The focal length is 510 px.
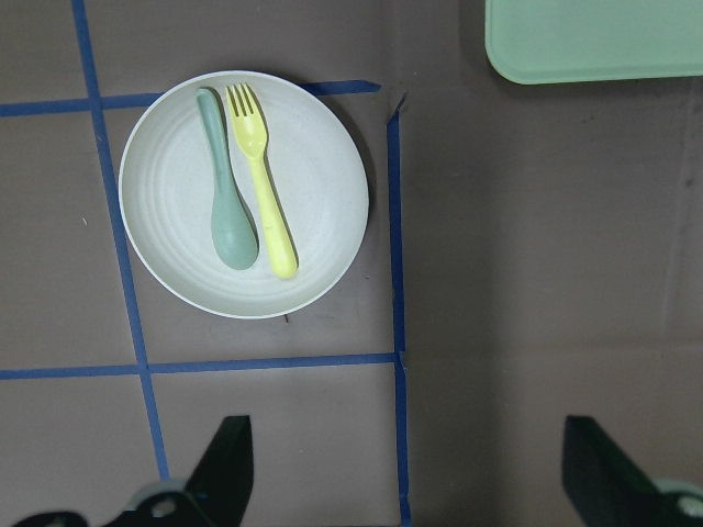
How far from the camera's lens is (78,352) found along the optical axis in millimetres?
483

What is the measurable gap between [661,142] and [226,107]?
1.169 ft

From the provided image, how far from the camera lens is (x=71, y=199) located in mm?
444

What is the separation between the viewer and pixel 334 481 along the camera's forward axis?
1.706ft

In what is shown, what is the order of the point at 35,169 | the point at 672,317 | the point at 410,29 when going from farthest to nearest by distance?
the point at 672,317
the point at 35,169
the point at 410,29

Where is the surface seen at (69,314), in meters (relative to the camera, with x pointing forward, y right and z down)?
(0.473, -0.268, 0.048)

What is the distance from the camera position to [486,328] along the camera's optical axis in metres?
0.471

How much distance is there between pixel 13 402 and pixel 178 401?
0.162 m

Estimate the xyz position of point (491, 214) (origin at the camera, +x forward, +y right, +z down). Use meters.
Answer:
(0.441, 0.112, -0.041)

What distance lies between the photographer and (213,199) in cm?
43.2

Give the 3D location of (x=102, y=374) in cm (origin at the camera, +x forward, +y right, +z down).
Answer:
(49.0, -24.6, 10.7)

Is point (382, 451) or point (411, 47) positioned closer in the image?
point (411, 47)

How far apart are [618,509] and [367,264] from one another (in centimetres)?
35.9

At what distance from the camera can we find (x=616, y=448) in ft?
0.386

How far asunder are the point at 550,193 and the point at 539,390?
187 mm

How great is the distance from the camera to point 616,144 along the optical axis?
423 millimetres

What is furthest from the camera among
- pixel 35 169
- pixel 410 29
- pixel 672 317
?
pixel 672 317

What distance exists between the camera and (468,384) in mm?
487

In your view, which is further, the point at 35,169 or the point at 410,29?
the point at 35,169

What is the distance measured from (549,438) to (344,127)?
356 millimetres

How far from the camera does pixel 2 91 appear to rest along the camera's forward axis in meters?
0.417

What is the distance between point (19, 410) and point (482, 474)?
0.463 m
